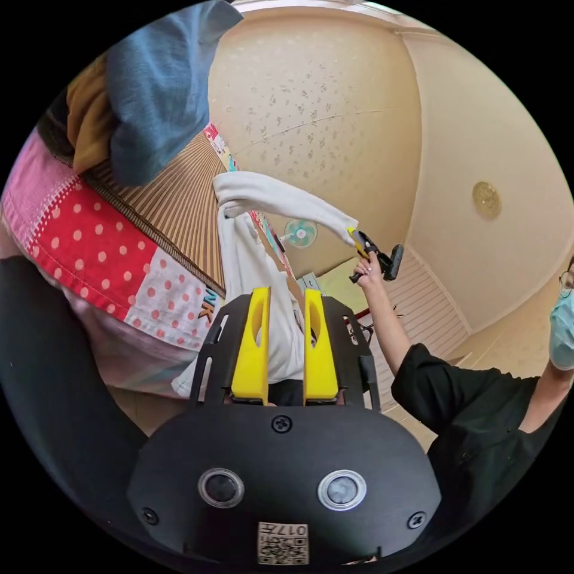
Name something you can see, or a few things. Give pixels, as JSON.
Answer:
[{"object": "patchwork quilt", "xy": [107, 251]}]

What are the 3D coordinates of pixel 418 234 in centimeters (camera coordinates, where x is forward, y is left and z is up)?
(262.3, -253.3, 114.6)

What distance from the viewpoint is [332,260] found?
2.980 metres

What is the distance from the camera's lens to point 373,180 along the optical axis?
188.0 cm

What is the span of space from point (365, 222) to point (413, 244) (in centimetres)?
144.1

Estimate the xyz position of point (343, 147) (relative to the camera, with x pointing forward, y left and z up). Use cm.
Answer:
(145.6, -61.7, 166.3)

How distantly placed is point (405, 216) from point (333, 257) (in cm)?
164.6

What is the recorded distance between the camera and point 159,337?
158 mm

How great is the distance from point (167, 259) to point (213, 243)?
14.8cm

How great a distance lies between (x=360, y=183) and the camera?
1.881 meters

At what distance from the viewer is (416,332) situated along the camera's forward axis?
2.441m

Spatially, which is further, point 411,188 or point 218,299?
point 411,188

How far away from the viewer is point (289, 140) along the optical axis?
130.1cm

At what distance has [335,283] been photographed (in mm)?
2946

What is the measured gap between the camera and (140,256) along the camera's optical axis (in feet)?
0.422

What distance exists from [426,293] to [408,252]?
3.274 ft

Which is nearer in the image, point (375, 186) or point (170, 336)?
point (170, 336)

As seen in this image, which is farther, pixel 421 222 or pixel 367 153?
pixel 421 222
